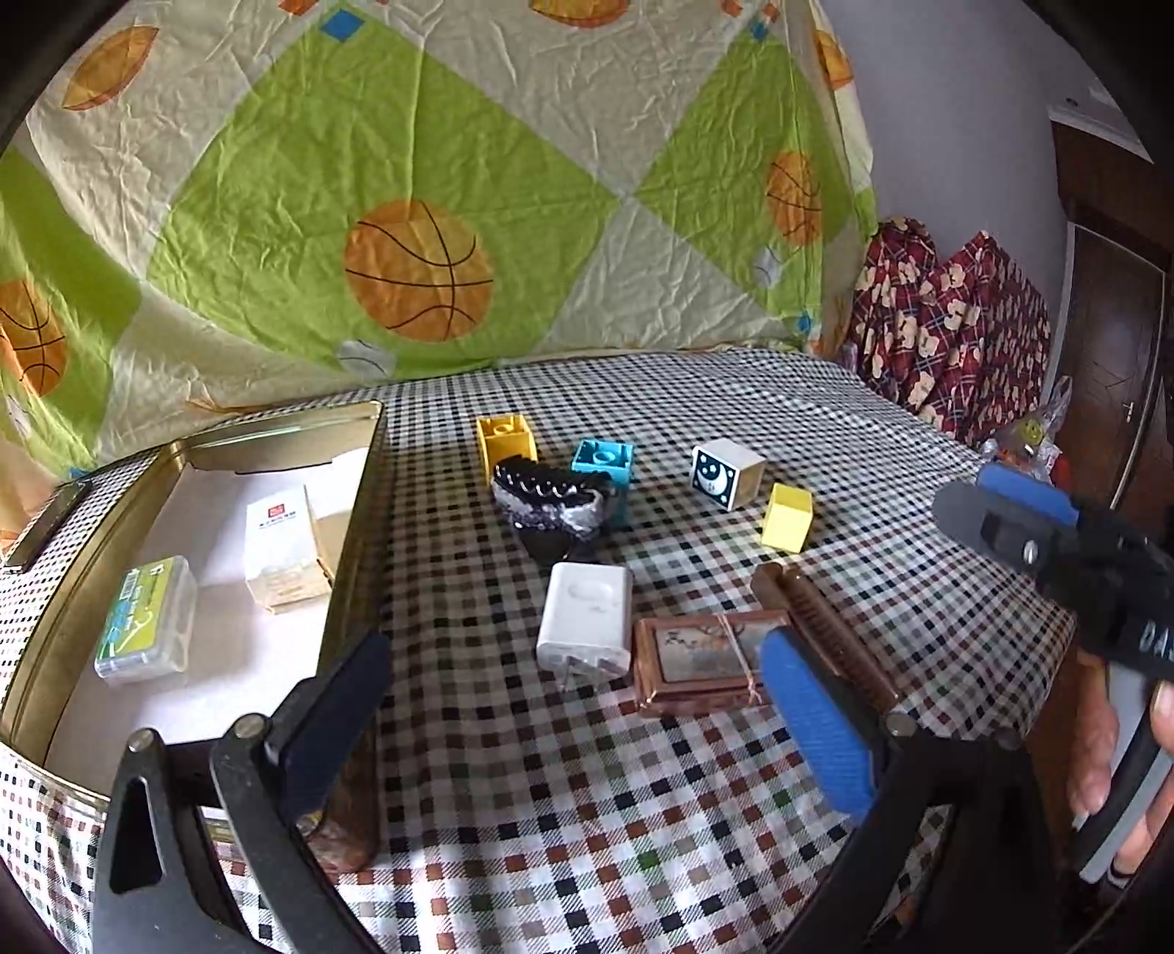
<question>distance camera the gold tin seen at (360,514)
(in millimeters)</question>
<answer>Around 195 millimeters.</answer>
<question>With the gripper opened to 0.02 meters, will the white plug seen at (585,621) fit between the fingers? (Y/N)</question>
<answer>N.</answer>
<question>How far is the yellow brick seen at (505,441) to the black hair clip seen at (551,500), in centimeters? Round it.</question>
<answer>Around 7 centimeters.</answer>
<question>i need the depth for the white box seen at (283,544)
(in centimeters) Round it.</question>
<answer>Around 19 centimeters.</answer>
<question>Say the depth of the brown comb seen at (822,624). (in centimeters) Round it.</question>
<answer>Around 18 centimeters.</answer>
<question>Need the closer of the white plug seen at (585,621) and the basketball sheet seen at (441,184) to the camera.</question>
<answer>The white plug.</answer>
